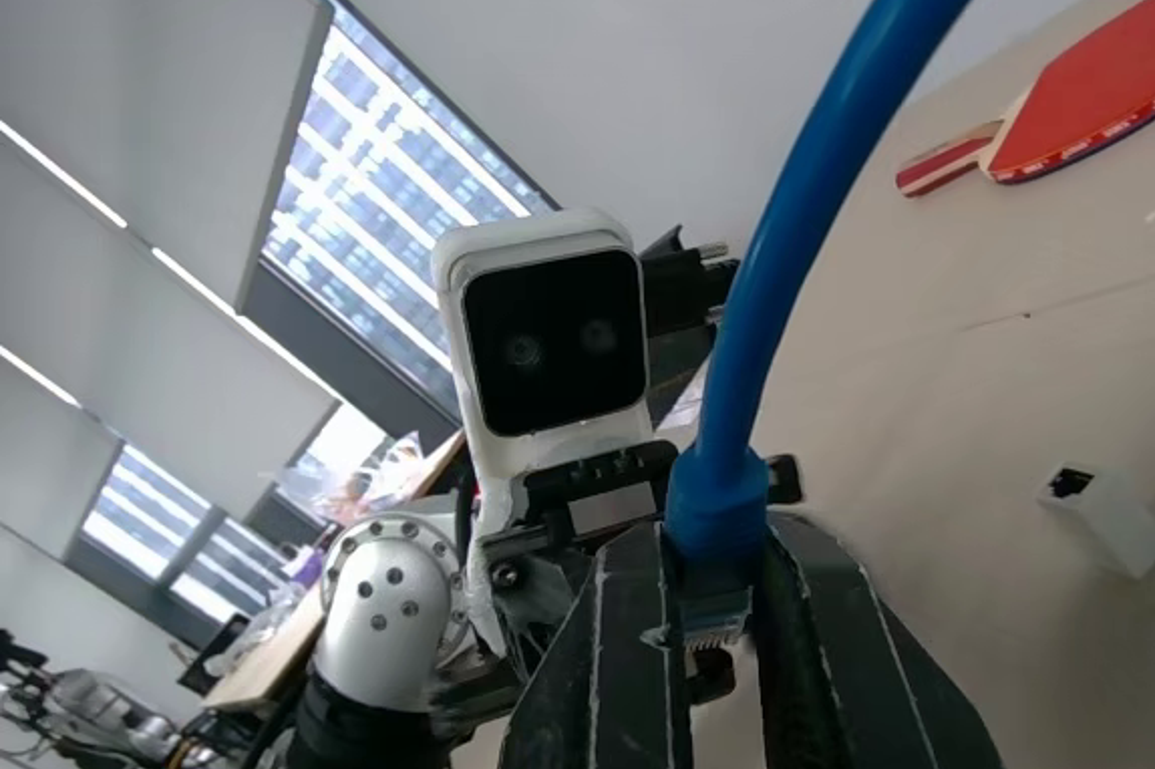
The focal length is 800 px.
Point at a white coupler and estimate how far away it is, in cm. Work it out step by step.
Pixel: (1107, 522)
Endpoints: (1084, 540), (1133, 490)
Apparent size = √((1133 - 1084)² + (540 - 490)²) = 70 px
True size ≈ 1.9 cm
Distance from the camera = focal length · true size / apparent size = 800 · 1.9 / 70 = 21.7 cm
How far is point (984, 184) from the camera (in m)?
0.504
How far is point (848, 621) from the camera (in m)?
0.071
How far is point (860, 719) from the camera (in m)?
0.062
